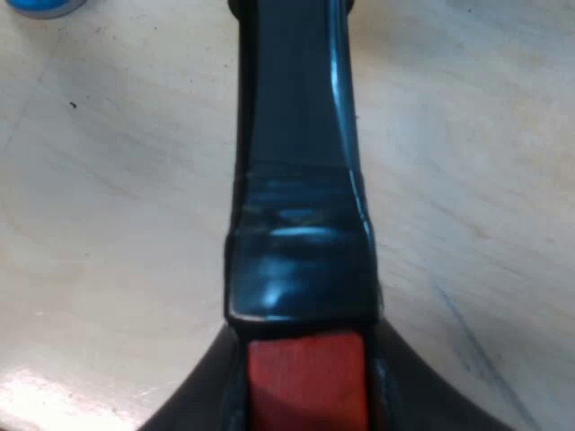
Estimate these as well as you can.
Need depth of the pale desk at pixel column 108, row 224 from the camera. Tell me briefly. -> Around 245 millimetres.
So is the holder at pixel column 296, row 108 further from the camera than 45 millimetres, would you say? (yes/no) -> Yes.
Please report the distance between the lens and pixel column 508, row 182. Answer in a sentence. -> Pixel column 508, row 182 sits about 244 millimetres away.
